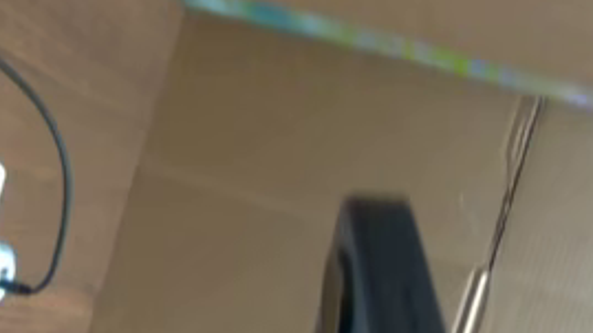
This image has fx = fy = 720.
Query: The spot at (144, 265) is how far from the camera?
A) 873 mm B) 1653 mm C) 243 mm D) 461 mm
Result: A) 873 mm
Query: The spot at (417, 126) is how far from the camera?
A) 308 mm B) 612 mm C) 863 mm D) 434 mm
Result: C) 863 mm
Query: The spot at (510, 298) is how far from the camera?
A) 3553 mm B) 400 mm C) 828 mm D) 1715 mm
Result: C) 828 mm
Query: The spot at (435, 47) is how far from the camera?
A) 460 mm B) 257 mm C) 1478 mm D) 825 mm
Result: D) 825 mm
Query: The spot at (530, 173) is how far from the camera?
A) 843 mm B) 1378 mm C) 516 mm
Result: A) 843 mm
